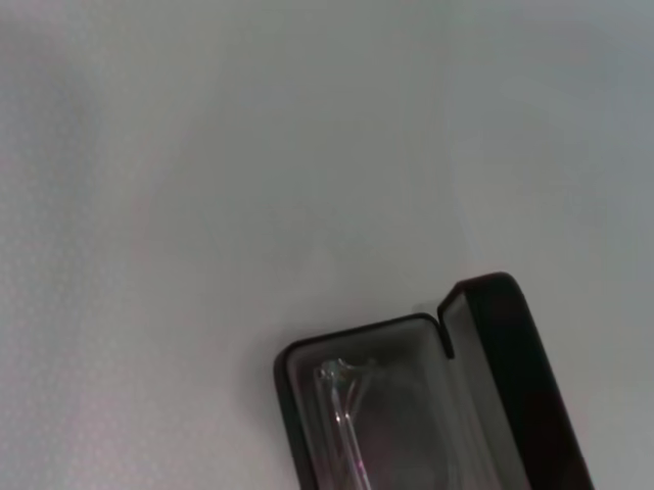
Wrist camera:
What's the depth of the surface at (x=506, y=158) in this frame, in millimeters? About 311 mm
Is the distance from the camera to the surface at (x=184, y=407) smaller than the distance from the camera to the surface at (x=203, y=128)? Yep
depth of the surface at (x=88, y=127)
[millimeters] About 230 mm
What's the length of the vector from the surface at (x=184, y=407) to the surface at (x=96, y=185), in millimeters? About 85 mm
